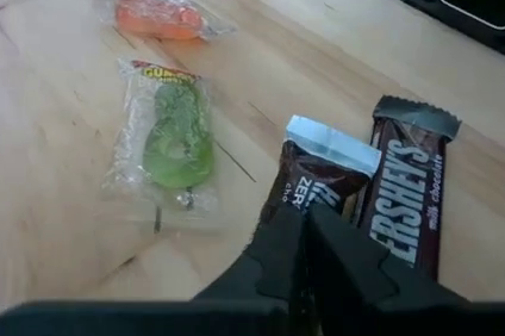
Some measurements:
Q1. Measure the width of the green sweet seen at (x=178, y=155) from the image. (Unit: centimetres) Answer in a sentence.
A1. The green sweet seen at (x=178, y=155) has a width of 2.2 centimeters.

